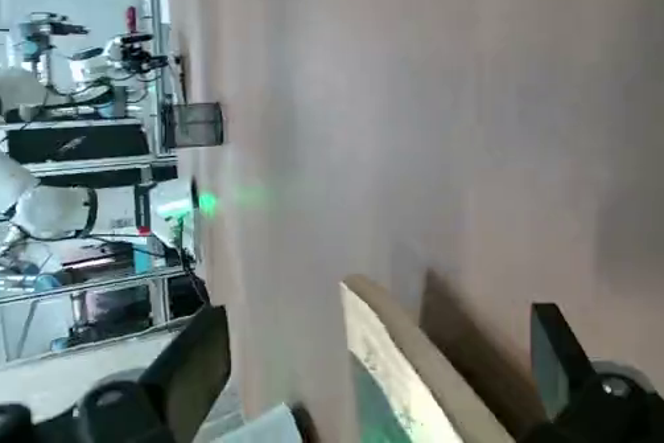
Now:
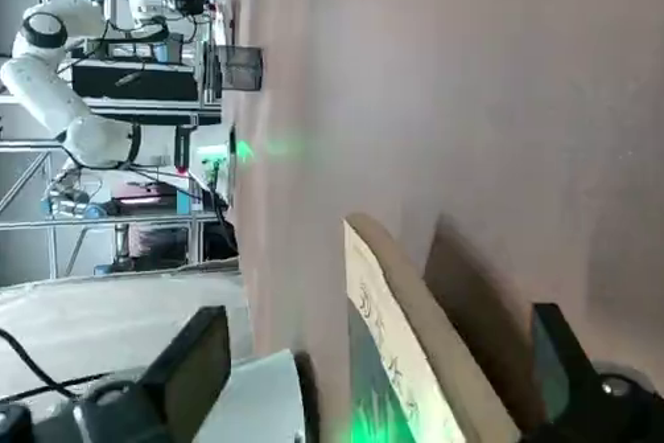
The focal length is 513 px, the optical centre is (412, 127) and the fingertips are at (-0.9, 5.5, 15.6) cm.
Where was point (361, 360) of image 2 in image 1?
[372, 409]
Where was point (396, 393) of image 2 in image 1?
[409, 436]
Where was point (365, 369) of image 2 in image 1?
[378, 417]
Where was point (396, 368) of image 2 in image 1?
[408, 415]
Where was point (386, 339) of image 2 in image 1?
[394, 388]
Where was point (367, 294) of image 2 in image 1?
[371, 348]
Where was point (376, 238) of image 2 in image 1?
[375, 296]
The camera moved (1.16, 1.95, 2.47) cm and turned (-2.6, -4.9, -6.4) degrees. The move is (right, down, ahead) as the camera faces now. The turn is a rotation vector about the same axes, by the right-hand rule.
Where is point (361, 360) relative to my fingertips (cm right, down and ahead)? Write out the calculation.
Match in image 1: (372, 409)
Lens distortion: small
Without the rotation = (372, 409) rotated by (2.6, 4.9, 6.4) degrees = (387, 374)
Disparity in x = 387 − 361 = 26 px
Pixels from centre = 387 − 412 = -25 px
Depth = (focal length × move right − pixels from centre × move ahead) ÷ disparity = (513 × 1.16 − (-25) × 2.47) ÷ 26 = (595.08 − (-61.75)) ÷ 26 = 656.83 ÷ 26 = 25.3 cm
Right of the camera = (x − centre x) × depth ÷ focal length = (361 − 412) × 25.3 ÷ 513 = -2.5 cm
Down from the camera = (y − centre y) × depth ÷ focal length = (360 − 127) × 25.3 ÷ 513 = 11.5 cm
From the fingertips = (right, down, depth) − fingertips = (-2.5, 11.5, 25.3) − (-0.9, 5.5, 15.6) = (-1.6, 6.0, 9.7) cm
Between the fingers? no
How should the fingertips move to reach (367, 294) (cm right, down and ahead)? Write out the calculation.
Match in image 1: (371, 348)
Lens distortion: small
Without the rotation = (371, 348) rotated by (2.6, 4.9, 6.4) degrees = (393, 317)
Disparity in x = 393 − 367 = 26 px
Pixels from centre = 393 − 412 = -19 px
Depth = (focal length × move right − pixels from centre × move ahead) ÷ disparity = (513 × 1.16 − (-19) × 2.47) ÷ 26 = (595.08 − (-46.93)) ÷ 26 = 642.01 ÷ 26 = 24.7 cm
Right of the camera = (x − centre x) × depth ÷ focal length = (367 − 412) × 24.7 ÷ 513 = -2.2 cm
Down from the camera = (y − centre y) × depth ÷ focal length = (294 − 127) × 24.7 ÷ 513 = 8.0 cm
From the fingertips = (right, down, depth) − fingertips = (-2.2, 8.0, 24.7) − (-0.9, 5.5, 15.6) = (-1.3, 2.5, 9.1) cm
Between the fingers? no
